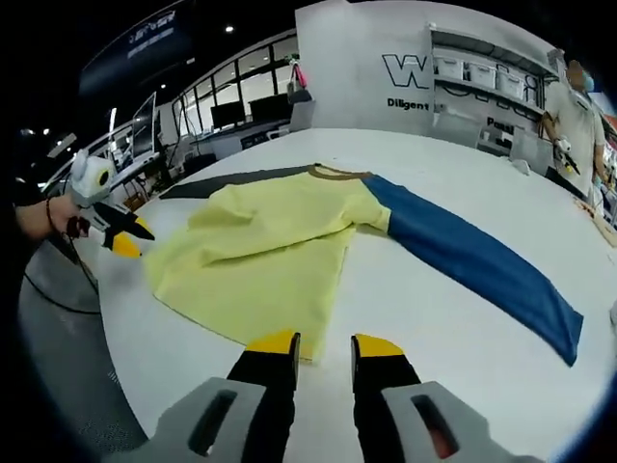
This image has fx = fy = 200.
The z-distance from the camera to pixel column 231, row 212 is 0.258 meters.
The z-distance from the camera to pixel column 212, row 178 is 0.489 meters.
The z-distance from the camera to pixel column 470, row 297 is 0.149 meters.
